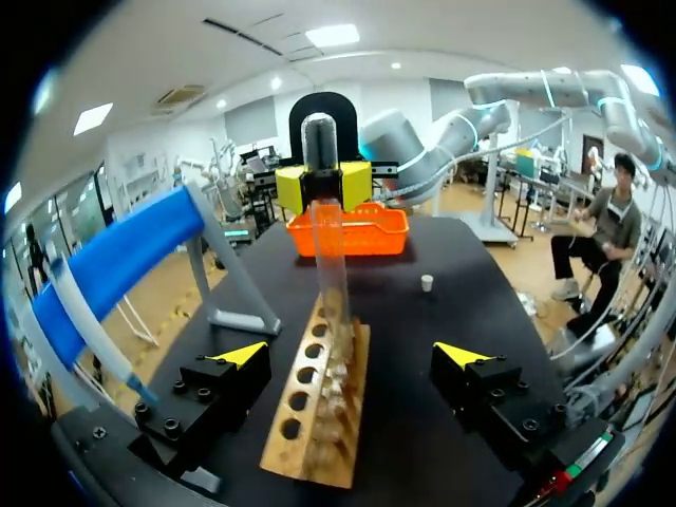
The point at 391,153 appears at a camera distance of 31.7 centimeters.
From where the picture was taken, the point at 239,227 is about 245.3 centimeters away.
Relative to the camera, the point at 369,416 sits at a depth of 22.8 centimeters.
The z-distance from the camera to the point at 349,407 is 22.3 centimeters.
